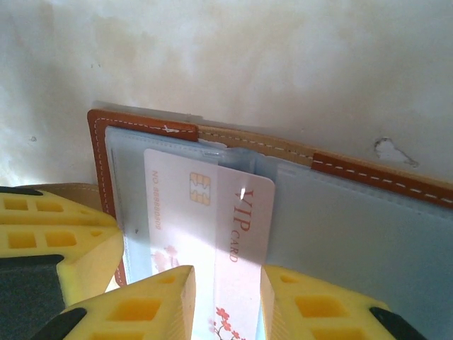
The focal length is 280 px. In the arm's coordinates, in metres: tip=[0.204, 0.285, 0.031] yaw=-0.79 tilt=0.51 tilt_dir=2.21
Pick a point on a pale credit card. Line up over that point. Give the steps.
Pale credit card: pixel (237, 212)
Spot straight below the gripper: (245, 255)
Gap right in the image ≈ -0.004 m
Gap up in the image ≈ 0.016 m
Image right, in the arm's axes = (cos(yaw), sin(yaw)) = (cos(-0.79), sin(-0.79)) = (0.704, -0.710)
Image up, in the arm's axes = (-sin(yaw), cos(yaw)) = (0.710, 0.704)
Move = gap right * image right + gap up * image up = -0.004 * (0.704, -0.710) + 0.016 * (0.710, 0.704) = (0.009, 0.014) m
Goal = tip + move = (0.204, 0.285) + (0.009, 0.014) = (0.213, 0.299) m
Distance to move = sqrt(0.009^2 + 0.014^2) = 0.017 m
Lined up before moving (within 0.02 m)? 0.017 < 0.02, so yes
